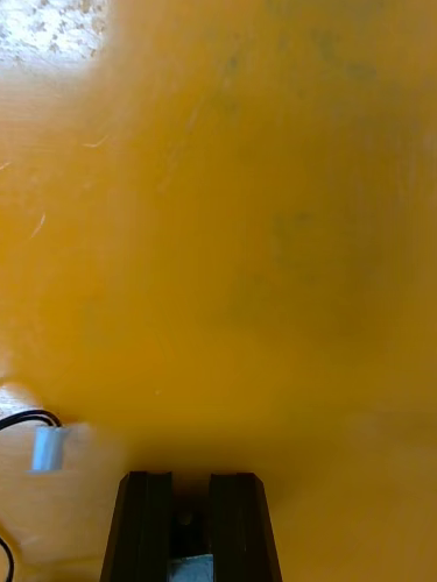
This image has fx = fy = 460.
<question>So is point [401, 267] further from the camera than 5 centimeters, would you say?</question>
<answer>Yes.</answer>
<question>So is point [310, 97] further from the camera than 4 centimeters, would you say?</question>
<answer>Yes.</answer>
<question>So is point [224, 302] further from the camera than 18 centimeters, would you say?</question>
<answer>No.</answer>
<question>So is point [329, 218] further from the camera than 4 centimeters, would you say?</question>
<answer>Yes.</answer>
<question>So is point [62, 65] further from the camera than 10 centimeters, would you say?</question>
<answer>No.</answer>
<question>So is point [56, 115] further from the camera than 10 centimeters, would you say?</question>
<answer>No.</answer>
